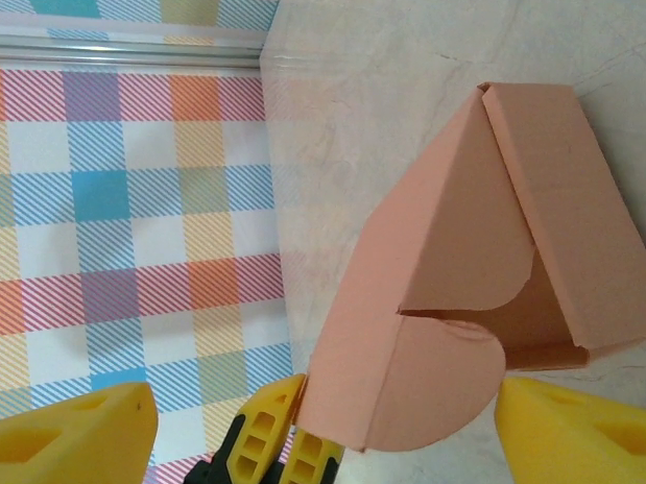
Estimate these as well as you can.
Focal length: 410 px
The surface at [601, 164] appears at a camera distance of 0.15 meters.
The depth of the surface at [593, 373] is 0.18 meters.
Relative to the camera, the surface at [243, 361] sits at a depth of 0.76 meters.
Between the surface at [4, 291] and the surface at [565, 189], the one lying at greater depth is the surface at [4, 291].
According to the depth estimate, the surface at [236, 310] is 0.77 meters from the camera.
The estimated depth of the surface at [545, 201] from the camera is 0.14 meters.
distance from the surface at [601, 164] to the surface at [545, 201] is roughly 0.04 meters
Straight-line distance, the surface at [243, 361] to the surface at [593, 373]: 0.66 meters.
